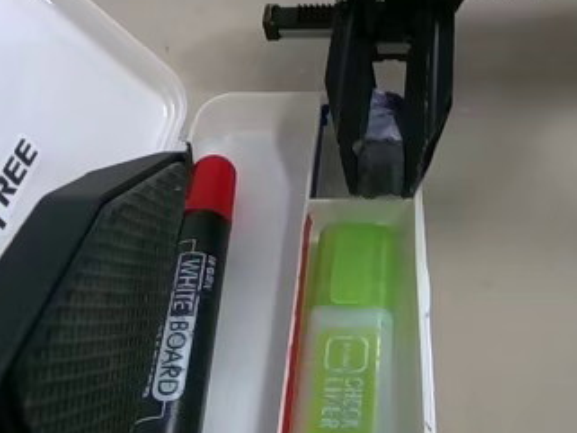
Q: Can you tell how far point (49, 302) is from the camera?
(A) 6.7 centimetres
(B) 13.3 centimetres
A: (A) 6.7 centimetres
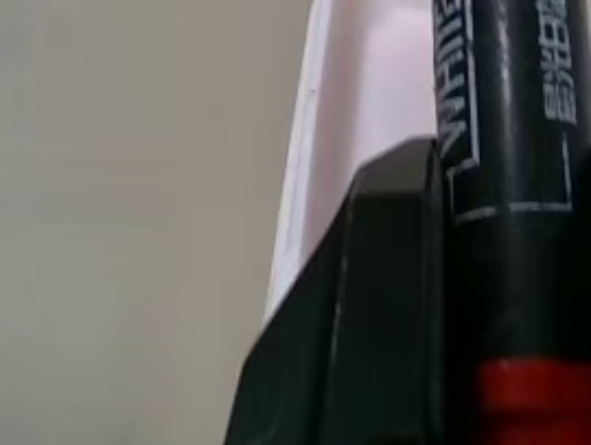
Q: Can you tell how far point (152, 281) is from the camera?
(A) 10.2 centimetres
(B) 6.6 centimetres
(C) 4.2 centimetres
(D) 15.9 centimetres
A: (D) 15.9 centimetres
